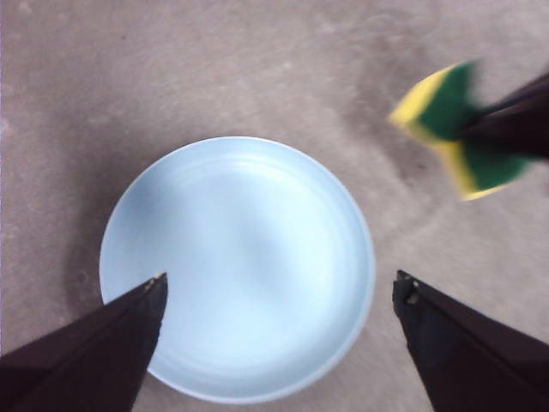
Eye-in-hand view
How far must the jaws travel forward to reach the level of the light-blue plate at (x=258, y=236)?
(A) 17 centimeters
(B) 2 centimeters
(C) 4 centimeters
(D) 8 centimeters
A
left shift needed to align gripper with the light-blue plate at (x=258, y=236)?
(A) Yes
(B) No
A
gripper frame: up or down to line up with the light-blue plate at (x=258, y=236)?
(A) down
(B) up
A
